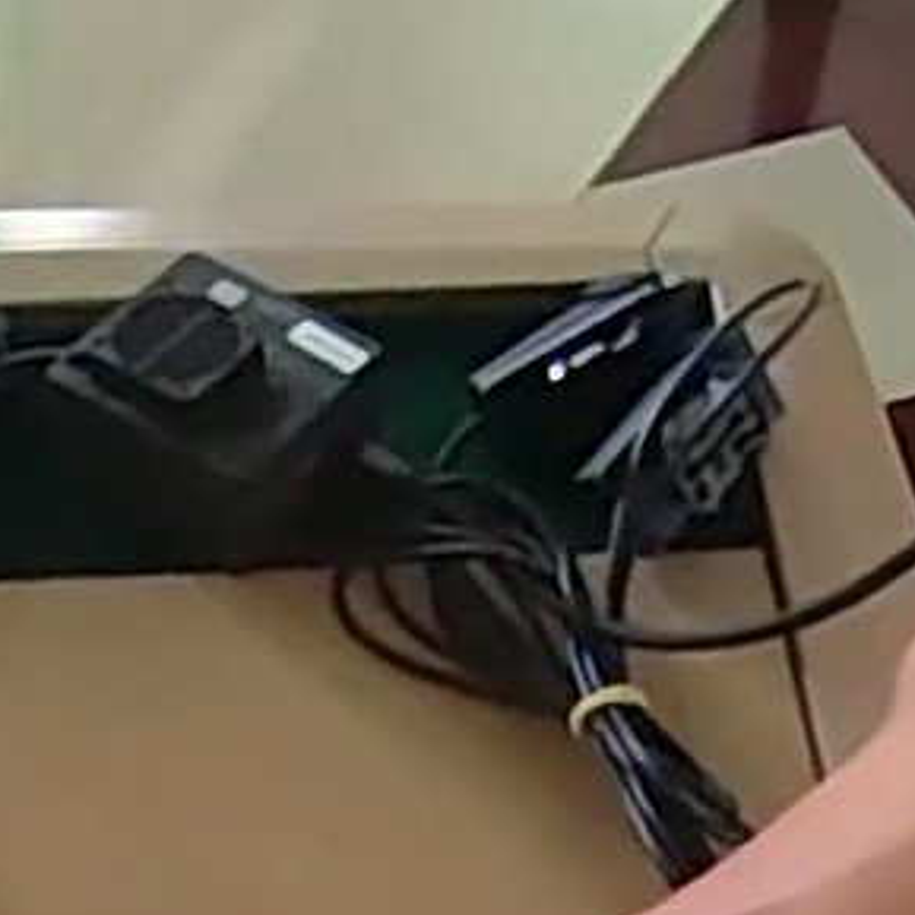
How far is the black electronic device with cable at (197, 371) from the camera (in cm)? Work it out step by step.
Edges: (81, 334), (314, 466)
Actual size ~ 7.9 cm
Size in pixels = sqrt((314 - 81)**2 + (466 - 334)**2) = 268 px
Focal length ~ 2120 px
Distance from the camera = focal length * actual size / size in pixels = 2120 * 7.9 / 268 = 62.5 cm
